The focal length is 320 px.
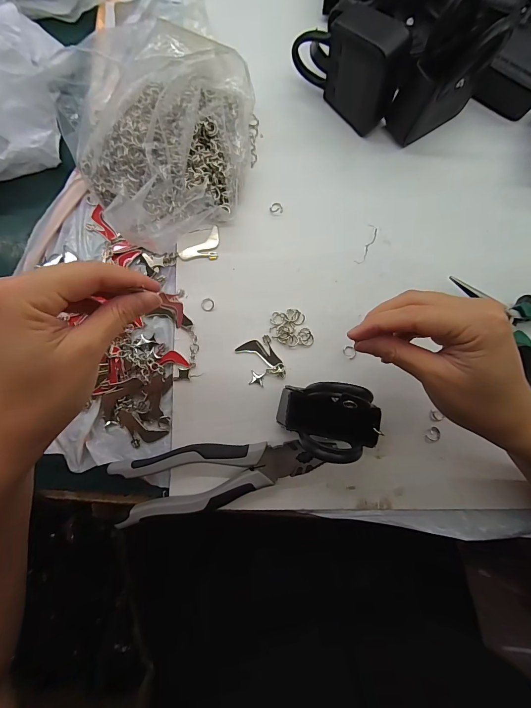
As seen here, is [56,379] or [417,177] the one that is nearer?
[56,379]

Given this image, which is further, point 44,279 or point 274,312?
point 274,312

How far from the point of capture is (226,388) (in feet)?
0.98

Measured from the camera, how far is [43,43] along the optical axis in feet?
1.01

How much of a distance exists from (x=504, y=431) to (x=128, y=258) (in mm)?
336

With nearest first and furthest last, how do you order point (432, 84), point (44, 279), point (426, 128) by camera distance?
point (44, 279) < point (432, 84) < point (426, 128)

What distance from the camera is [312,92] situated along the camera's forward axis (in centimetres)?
32.7

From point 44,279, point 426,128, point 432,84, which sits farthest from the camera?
point 426,128

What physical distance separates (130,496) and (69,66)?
408mm

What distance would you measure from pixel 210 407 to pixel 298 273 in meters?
0.15

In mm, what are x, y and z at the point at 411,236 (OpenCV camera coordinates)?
(144, -115, 312)

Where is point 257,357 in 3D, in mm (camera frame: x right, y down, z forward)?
(-8, 4, 301)

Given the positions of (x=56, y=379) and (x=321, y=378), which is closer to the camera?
(x=56, y=379)

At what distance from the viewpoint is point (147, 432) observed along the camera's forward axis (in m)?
0.29

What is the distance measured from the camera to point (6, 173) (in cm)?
32.0

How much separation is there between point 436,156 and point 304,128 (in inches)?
5.46

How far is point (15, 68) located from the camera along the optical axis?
0.920 feet

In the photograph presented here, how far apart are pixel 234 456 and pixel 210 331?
116 millimetres

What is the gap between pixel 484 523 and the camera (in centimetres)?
27.7

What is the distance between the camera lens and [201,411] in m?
0.30

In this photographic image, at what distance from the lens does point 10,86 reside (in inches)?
11.20

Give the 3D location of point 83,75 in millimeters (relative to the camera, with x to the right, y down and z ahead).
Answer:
(-182, -278, 317)

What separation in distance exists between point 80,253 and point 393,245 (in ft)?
1.01
